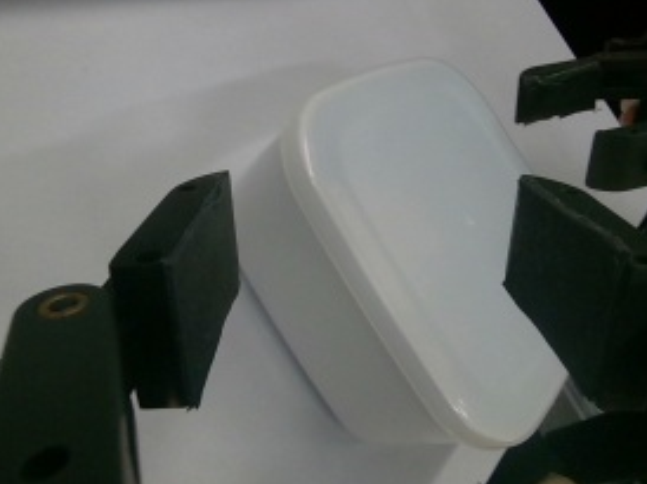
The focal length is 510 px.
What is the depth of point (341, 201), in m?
0.14
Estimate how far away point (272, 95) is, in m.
0.23
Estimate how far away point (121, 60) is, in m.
0.19
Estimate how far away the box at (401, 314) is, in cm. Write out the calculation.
Physical size ≈ 11.6 cm
Edges: (358, 76), (425, 443)
Apparent size = √((425 − 358)² + (443 − 76)²) = 373 px
Distance from the camera = focal length × physical size / apparent size = 510 × 11.6 / 373 = 15.9 cm
